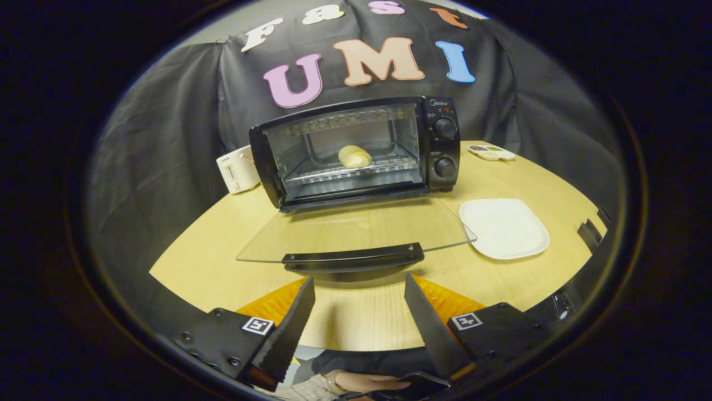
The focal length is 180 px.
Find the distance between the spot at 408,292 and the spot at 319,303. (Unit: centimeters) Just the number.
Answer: 11.5
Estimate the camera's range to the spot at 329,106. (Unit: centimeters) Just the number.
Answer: 23.5
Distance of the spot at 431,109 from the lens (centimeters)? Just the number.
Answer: 23.3
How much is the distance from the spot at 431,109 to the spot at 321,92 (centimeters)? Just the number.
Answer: 63.0
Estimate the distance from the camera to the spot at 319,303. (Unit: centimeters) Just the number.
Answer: 18.4
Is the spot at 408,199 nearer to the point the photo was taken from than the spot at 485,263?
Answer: No.
